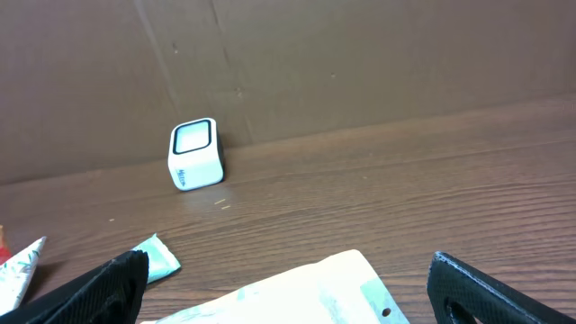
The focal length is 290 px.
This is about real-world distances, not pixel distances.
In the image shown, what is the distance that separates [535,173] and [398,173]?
16.6 centimetres

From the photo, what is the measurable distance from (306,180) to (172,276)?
237 mm

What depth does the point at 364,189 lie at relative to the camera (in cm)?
41.8

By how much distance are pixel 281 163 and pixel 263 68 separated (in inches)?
7.61

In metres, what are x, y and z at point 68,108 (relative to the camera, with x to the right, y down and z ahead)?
(-0.498, -0.121, 0.665)

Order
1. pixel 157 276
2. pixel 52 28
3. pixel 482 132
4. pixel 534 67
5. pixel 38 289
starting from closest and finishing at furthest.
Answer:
1. pixel 157 276
2. pixel 38 289
3. pixel 482 132
4. pixel 534 67
5. pixel 52 28

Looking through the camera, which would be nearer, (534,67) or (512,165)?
(512,165)

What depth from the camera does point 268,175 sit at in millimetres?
514

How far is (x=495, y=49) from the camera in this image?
0.519 m

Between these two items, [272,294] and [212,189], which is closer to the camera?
[272,294]

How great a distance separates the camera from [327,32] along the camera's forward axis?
1.755 feet

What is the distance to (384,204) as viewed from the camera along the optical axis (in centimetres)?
37.9

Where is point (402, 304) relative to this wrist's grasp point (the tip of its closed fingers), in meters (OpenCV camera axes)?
(0.104, 0.092, 0.161)

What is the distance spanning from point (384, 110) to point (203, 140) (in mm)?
362

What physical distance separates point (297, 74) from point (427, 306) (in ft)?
1.486

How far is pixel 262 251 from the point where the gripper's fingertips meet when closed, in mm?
271

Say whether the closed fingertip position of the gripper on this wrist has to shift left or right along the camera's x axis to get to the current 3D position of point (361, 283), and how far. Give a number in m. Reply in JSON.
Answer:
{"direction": "right", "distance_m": 0.071}

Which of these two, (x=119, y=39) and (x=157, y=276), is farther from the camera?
(x=119, y=39)

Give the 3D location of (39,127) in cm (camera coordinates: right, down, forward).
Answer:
(-59.5, -8.1, 69.7)

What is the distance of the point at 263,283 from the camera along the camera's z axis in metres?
0.287

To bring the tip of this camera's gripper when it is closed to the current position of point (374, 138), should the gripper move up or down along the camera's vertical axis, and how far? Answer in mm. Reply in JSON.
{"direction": "up", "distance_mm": 78}

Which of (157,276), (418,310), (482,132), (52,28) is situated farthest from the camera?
(52,28)

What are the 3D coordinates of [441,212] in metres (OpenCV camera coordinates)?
(0.185, 0.062, 0.345)

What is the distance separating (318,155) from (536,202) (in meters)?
0.316

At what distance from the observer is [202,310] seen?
0.279 meters

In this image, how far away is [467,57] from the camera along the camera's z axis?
1.740ft

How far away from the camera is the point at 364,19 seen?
0.518m
